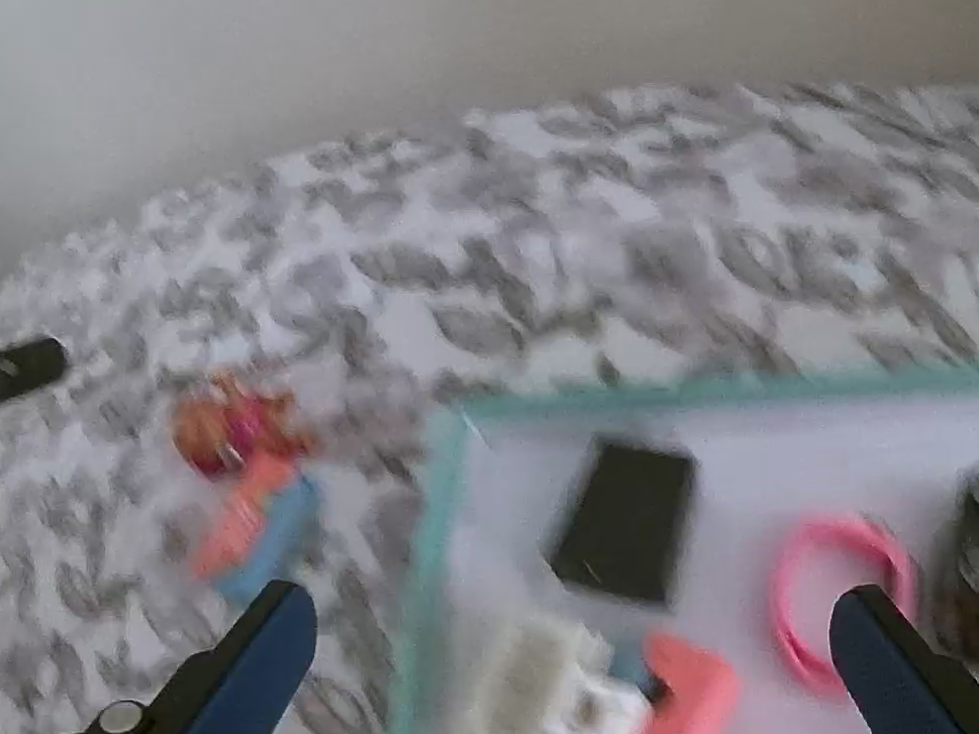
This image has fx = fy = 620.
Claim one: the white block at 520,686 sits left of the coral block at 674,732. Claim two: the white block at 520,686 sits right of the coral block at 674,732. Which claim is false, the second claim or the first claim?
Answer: the second claim
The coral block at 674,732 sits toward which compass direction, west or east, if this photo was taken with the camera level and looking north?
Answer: east
